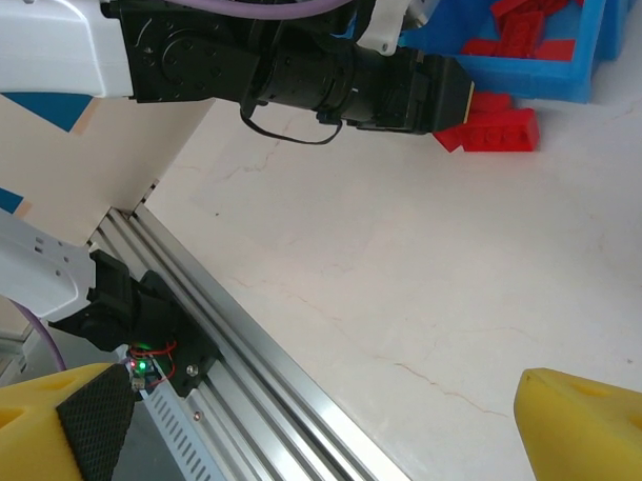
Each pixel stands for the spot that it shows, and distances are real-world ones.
point-to-point distance the point at (399, 457)–the point at (568, 473):
29.4 cm.
relative depth the point at (399, 457) wrt the point at (568, 473):
26.1 cm.
the point at (92, 74)/the point at (288, 156) farther from lens:
The point at (288, 156).
the point at (362, 21) distance from viewpoint:
27.3 cm.
